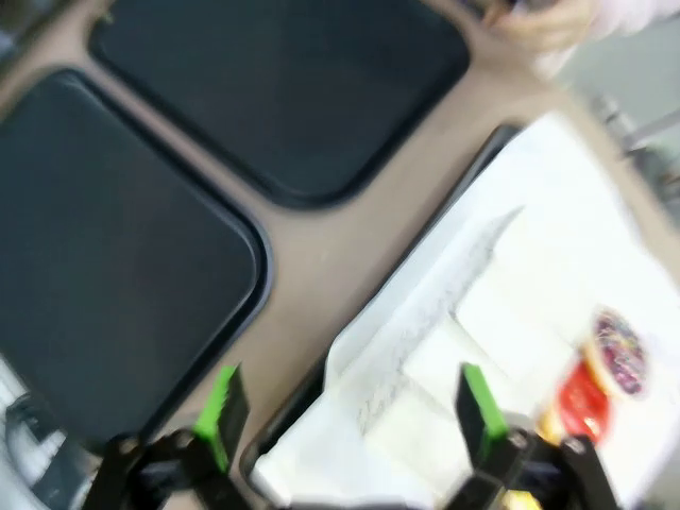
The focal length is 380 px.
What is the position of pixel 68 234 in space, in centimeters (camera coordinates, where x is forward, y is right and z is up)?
(27.4, -23.5, 2.4)

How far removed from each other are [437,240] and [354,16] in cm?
23.0

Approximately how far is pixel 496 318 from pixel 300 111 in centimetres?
22.6

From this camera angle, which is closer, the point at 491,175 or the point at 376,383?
the point at 376,383

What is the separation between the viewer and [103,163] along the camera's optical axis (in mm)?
282

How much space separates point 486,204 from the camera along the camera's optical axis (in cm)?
29.7

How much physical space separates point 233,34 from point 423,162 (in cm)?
21.2

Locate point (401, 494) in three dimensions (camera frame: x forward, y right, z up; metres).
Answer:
(0.278, 0.050, -0.193)

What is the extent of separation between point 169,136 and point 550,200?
33.2 cm

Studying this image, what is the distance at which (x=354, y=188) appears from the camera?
0.991ft

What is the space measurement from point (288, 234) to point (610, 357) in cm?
28.9

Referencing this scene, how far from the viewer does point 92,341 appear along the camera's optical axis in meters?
0.27

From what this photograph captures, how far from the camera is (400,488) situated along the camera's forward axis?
27.8cm

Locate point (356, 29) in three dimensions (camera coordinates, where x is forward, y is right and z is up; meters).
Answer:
(0.316, 0.015, 0.219)

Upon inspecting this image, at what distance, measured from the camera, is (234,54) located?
0.992 feet

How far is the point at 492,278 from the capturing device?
0.871 ft

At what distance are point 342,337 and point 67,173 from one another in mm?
279

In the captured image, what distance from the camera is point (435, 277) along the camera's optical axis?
0.28m

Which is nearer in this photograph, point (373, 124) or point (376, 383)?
point (376, 383)

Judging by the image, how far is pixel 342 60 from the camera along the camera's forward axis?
31.1 cm
